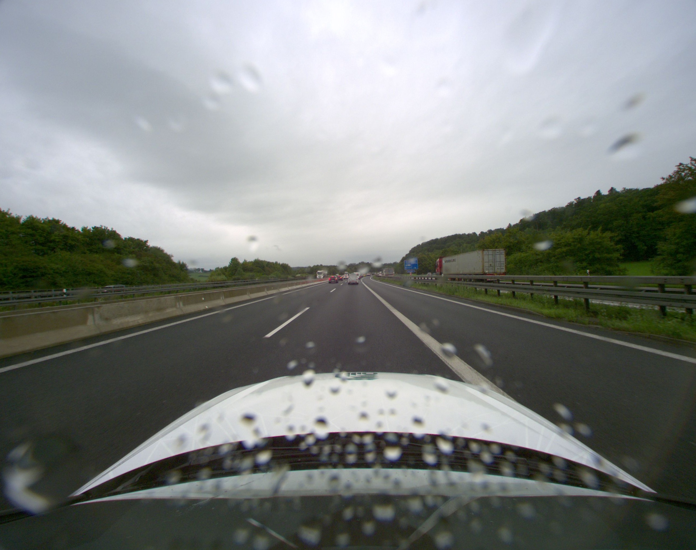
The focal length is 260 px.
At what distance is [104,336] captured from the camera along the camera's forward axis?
709 cm

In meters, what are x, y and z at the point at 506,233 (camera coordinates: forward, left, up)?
(44.79, -26.36, 6.78)

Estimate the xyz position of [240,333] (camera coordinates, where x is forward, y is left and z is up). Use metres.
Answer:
(7.10, 3.05, -1.61)

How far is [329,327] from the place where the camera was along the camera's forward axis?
25.0ft

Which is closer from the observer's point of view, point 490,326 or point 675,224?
point 490,326

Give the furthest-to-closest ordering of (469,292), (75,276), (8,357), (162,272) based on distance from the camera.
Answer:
(162,272) > (75,276) > (469,292) > (8,357)

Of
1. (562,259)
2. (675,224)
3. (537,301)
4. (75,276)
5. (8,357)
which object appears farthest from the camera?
(75,276)

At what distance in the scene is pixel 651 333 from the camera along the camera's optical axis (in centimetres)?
607

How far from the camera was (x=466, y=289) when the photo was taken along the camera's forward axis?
16.4 metres

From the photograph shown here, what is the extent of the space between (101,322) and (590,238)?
138 ft

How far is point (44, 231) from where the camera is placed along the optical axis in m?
43.3

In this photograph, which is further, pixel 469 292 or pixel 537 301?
pixel 469 292

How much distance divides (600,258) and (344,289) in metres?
29.1

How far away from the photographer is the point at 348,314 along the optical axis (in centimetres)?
1024

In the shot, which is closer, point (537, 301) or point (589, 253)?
point (537, 301)

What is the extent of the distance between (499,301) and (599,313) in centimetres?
399

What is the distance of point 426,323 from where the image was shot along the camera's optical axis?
26.4ft

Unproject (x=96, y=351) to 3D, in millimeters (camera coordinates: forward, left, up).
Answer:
(5673, 5582, -1674)

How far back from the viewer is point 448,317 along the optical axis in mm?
9164

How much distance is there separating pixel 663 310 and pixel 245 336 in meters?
10.9

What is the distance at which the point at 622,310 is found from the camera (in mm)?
8347

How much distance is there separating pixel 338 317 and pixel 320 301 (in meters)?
6.16

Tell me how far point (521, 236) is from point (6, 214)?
81.3 meters
